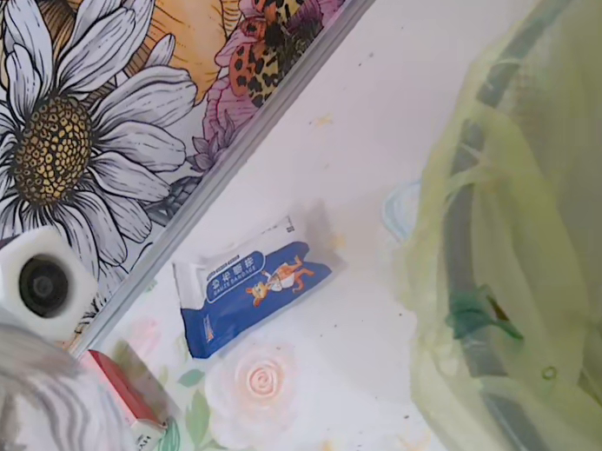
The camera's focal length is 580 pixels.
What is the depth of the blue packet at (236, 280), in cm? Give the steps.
Real size ≈ 12.9 cm
Edge pixels: (181, 316), (306, 236)
Apparent size = √((306 - 181)² + (316 - 236)²) = 148 px
Distance = focal length × real size / apparent size = 580 × 12.9 / 148 = 50.6 cm
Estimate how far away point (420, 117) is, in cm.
51.5
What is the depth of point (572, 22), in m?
0.188
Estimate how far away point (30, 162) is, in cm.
53.2
